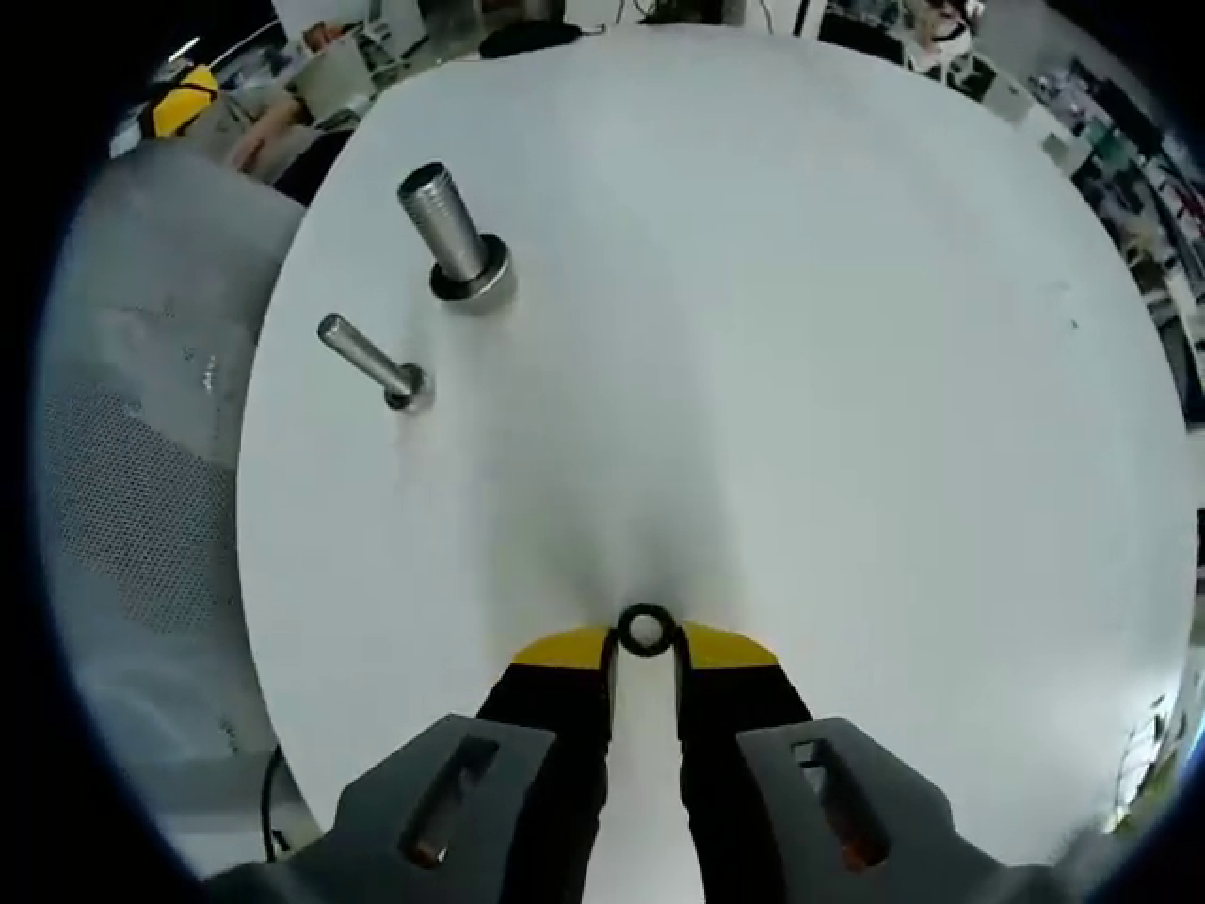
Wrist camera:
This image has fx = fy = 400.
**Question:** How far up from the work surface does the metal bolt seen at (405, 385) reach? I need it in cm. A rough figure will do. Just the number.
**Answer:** 6

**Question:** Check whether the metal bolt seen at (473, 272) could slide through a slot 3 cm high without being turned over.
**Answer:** No.

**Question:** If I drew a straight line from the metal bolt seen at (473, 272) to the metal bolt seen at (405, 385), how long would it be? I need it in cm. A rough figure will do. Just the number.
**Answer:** 5

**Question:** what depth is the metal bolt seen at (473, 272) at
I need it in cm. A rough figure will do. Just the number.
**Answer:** 13

